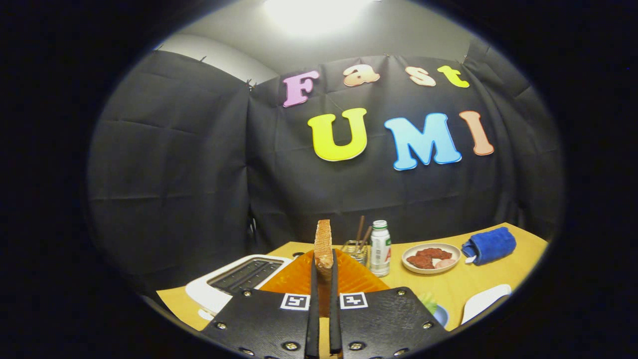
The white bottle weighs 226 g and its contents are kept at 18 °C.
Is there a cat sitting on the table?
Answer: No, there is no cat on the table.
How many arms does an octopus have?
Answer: An octopus has eight arms.
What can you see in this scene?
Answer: I can see a black gripper holding a brown object, a white bottle, a plate of reddish-brown food, a blue cloth-like bundle, and colourful letters on a black curtain.
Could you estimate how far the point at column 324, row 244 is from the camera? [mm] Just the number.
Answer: 145
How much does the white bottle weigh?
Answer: 226 g
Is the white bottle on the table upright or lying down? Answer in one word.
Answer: Upright
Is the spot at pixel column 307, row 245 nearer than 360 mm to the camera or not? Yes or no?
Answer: no
